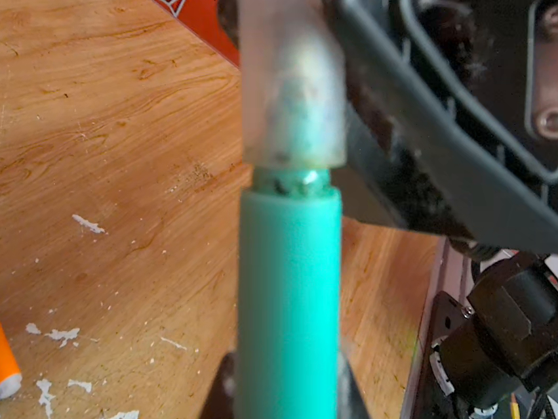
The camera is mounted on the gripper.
Report the depth value at the surface at 406,379. Tell me briefly.

Roughly 43.5 cm from the viewpoint.

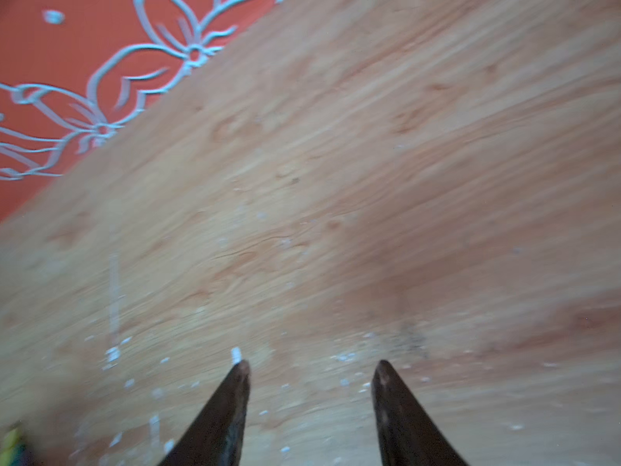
Report the depth value at the surface at 525,176. Tell me briefly.

Roughly 17.2 cm from the viewpoint.

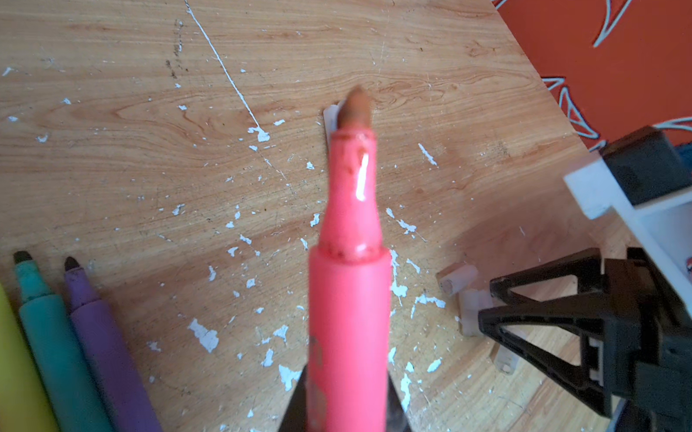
Report the depth value at the surface at 244,196. Tell me briefly.

Roughly 20.7 cm from the viewpoint.

